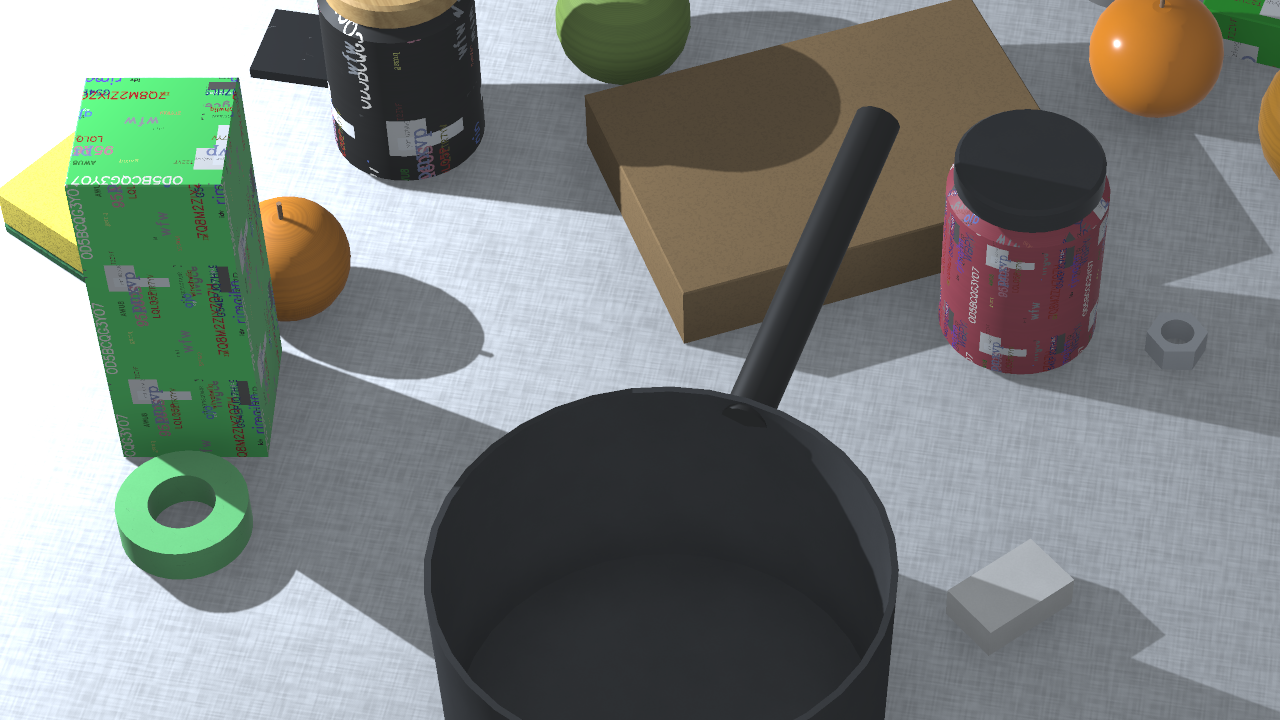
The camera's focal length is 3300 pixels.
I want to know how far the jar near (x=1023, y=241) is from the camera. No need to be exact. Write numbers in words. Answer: one hundred fifty-three centimetres
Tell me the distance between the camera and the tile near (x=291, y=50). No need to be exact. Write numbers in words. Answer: one hundred seventy-seven centimetres
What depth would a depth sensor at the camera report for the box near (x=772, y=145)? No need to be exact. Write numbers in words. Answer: one hundred sixty-six centimetres
